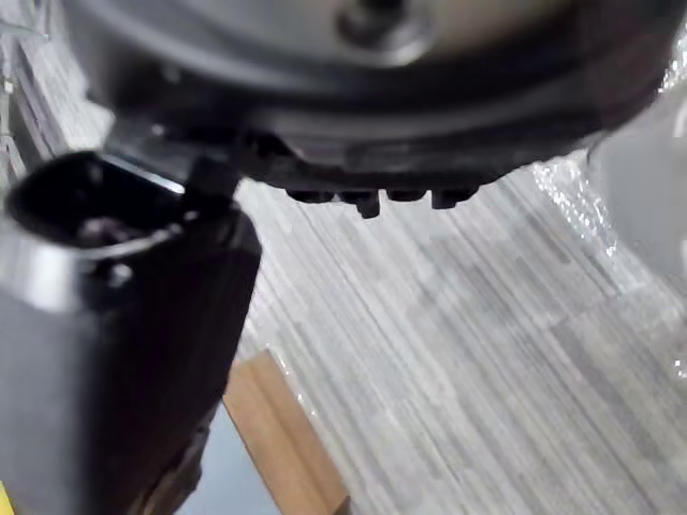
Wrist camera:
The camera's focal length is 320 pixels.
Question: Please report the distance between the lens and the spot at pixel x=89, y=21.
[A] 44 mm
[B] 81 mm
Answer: [A]

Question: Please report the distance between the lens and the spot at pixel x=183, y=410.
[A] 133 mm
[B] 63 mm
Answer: [B]

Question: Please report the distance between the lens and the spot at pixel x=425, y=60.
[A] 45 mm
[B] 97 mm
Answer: [A]

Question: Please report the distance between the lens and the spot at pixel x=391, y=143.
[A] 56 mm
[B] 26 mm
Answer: [A]

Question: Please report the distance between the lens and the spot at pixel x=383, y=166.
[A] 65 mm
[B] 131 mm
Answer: [A]

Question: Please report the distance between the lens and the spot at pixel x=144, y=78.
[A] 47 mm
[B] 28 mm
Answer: [A]

